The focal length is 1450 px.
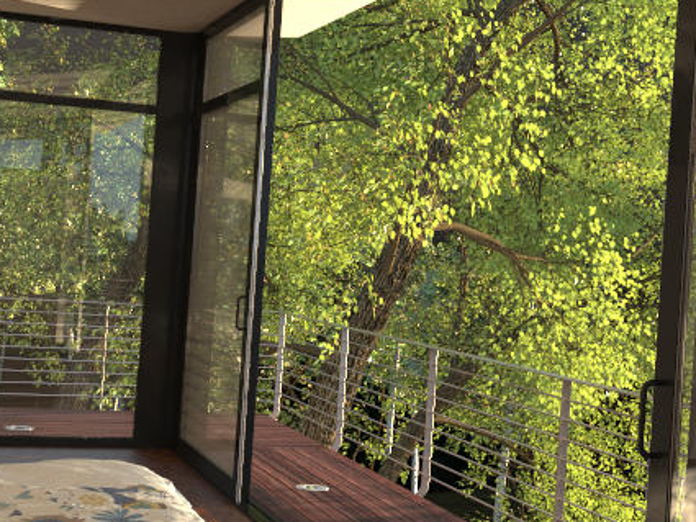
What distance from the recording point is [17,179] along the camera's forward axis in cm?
851

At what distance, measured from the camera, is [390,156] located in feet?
35.0

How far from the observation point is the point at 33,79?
8521 millimetres

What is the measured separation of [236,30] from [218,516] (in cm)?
259

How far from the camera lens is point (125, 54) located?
866 cm

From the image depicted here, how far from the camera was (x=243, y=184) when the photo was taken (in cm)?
729

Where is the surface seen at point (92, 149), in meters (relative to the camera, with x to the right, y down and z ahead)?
(-1.48, -0.65, 8.62)

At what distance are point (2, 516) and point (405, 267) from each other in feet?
30.2

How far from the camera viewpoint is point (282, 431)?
32.4 ft

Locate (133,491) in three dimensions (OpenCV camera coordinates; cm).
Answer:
(-53, 57, 365)

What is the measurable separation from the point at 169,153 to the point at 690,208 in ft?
19.8

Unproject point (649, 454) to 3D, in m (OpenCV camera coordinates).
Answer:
(0.64, 0.41, 3.05)

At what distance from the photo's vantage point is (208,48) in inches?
332

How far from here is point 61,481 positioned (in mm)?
3877

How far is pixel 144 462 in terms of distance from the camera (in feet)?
26.9
